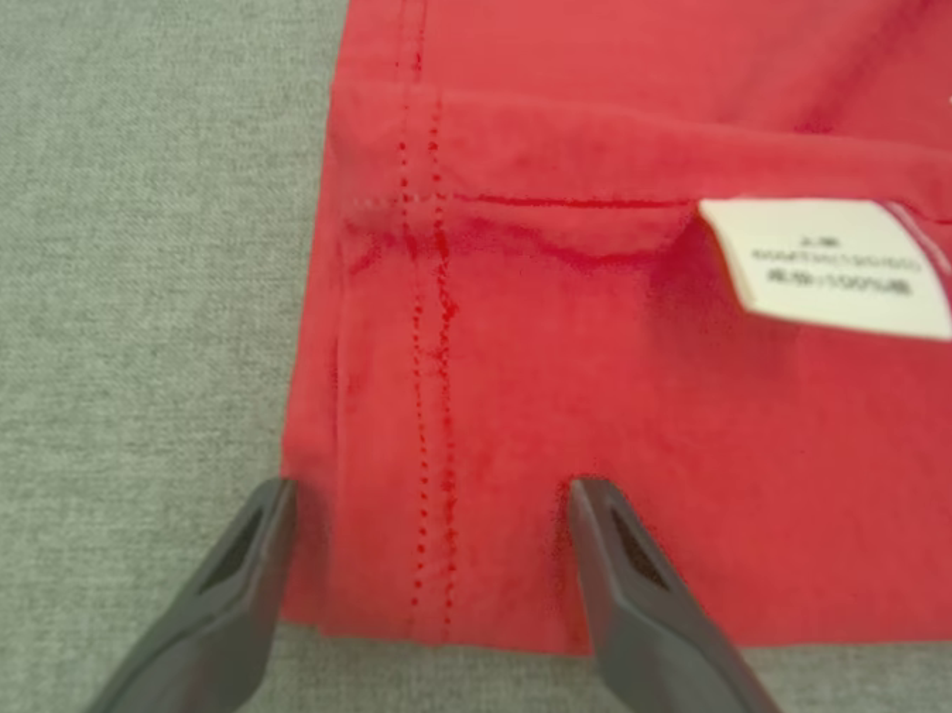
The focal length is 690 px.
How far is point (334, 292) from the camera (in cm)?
11.7
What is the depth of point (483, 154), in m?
0.11
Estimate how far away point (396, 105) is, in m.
0.11
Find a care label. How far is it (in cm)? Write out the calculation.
Pixel: (832, 266)
Edge pixels: (721, 250), (938, 274)
Size in the image = √((938 − 721)² + (274 − 250)²) = 218 px
Real size ≈ 2.6 cm
Distance from the camera = focal length × real size ÷ size in the image = 690 × 2.6 ÷ 218 = 8.2 cm
